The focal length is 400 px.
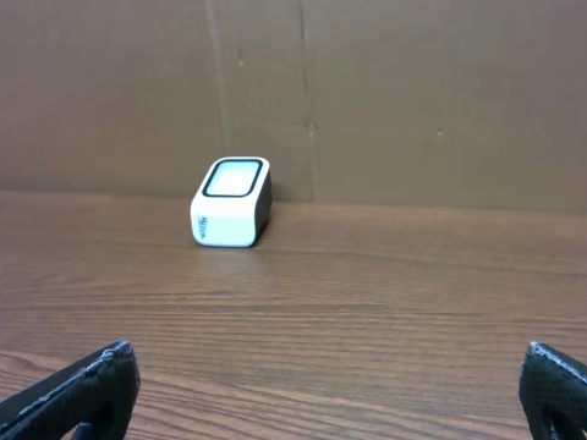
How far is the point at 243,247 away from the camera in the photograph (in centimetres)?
54.2

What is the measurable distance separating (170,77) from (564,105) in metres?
0.586

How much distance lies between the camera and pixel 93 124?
2.435ft

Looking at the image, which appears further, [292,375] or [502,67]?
[502,67]

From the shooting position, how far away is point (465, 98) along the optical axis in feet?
1.742

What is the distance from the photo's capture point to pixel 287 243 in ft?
1.771

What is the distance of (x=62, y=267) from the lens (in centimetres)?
54.0

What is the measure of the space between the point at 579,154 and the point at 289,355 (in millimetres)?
478

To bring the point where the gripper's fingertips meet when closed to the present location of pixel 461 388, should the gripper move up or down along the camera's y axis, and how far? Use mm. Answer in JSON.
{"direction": "down", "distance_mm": 98}

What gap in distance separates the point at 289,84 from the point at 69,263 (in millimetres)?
393

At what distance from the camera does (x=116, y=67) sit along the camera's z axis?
2.228 ft

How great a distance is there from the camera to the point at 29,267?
21.43 inches

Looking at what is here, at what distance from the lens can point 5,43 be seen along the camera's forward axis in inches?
28.63

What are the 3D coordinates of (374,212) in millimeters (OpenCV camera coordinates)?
(128, -12, 609)

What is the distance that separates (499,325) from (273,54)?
1.545ft

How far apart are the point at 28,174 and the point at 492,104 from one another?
0.873 m

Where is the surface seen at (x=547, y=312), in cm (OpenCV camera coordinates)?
(24.8, 9.0, 36.6)

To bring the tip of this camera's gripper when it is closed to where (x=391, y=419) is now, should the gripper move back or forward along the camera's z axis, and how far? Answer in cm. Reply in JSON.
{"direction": "forward", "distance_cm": 19.0}

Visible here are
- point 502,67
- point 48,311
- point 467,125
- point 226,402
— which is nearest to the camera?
point 226,402

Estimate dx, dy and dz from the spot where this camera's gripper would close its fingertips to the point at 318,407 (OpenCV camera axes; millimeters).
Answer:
(12, 109, 207)

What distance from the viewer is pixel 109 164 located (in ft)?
2.525

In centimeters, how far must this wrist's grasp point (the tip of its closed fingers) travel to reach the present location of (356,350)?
27.3

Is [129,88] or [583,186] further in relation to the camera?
[129,88]

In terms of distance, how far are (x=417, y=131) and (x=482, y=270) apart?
23.1 centimetres

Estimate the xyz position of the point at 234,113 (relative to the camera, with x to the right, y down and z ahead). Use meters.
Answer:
(-0.093, -0.172, 0.646)

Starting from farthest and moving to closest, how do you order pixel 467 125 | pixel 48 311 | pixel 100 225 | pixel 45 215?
pixel 45 215
pixel 100 225
pixel 467 125
pixel 48 311

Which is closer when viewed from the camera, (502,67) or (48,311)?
(48,311)
